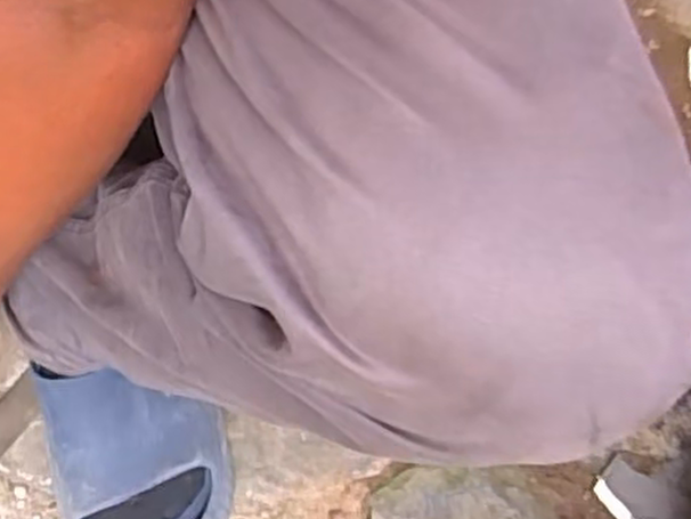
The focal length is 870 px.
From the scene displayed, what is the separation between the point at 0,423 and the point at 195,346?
34.9 centimetres

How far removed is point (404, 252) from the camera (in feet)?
0.663

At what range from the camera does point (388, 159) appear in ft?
0.676

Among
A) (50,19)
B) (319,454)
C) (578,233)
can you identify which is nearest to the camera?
(578,233)

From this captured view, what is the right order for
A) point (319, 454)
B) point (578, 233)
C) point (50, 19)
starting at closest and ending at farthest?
point (578, 233) → point (50, 19) → point (319, 454)

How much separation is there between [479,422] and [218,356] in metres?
0.117

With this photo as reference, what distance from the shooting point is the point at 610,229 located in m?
0.200

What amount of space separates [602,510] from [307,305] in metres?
0.501

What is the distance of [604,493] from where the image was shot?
0.658m

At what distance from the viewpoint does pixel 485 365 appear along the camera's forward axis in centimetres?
20.4

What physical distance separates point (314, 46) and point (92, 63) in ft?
0.268

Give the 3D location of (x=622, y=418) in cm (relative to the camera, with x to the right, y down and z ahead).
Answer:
(6.5, 3.8, 21.8)

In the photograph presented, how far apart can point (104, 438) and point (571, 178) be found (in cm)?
42.4

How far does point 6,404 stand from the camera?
1.964ft

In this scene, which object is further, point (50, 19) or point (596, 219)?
point (50, 19)

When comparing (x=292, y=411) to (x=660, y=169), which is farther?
(x=292, y=411)

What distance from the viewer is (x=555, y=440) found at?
0.716 feet

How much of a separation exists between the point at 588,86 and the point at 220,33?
0.102 metres

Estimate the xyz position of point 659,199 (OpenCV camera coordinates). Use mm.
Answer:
(71, -14, 210)

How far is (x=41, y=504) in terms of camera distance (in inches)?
23.27

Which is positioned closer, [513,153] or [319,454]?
[513,153]

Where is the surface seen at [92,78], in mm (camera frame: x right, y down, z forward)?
(-80, -58, 269)

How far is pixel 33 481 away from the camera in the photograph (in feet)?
1.944
